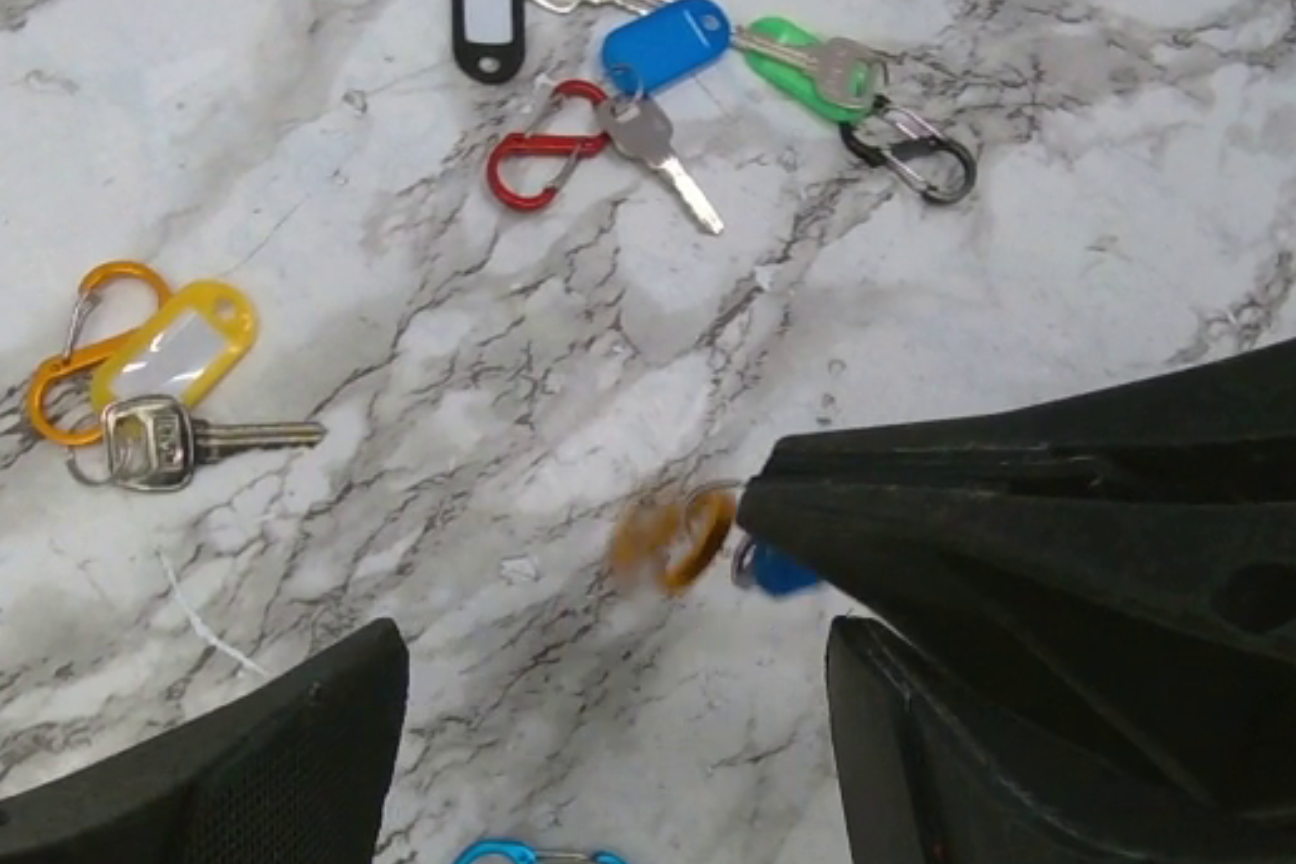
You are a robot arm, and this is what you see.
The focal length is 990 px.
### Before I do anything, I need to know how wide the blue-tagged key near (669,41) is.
0.023 meters

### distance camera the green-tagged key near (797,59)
0.325 meters

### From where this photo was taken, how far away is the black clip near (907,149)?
0.333 meters

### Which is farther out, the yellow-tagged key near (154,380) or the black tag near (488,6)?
the black tag

